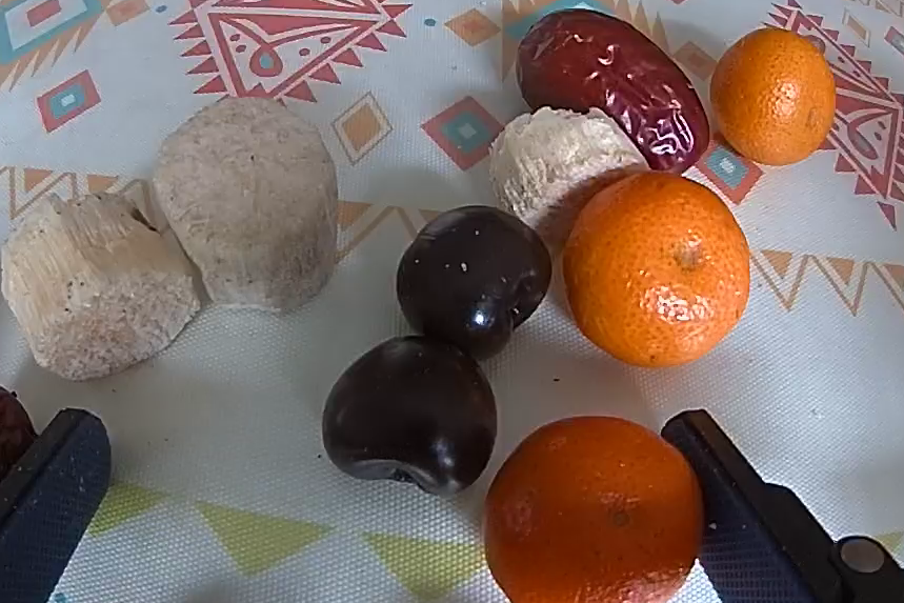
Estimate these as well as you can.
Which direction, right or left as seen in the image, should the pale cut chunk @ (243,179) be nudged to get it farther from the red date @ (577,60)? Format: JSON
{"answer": "left"}
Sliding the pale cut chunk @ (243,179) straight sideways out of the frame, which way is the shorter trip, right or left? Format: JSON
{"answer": "left"}
